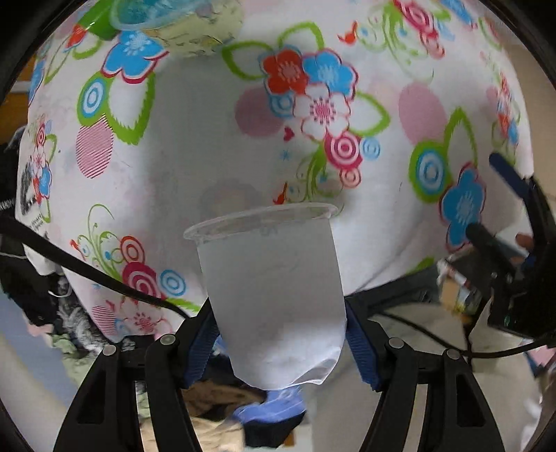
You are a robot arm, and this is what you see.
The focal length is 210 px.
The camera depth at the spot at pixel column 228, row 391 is 61.7 cm.
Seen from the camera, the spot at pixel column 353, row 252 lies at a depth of 17.0 cm.
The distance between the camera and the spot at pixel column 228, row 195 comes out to 14.9 cm.
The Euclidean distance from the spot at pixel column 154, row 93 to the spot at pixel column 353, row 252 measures 20.8 cm.
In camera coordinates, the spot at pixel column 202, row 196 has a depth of 14.8 cm.
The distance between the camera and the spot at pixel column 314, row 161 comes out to 14.1 cm.
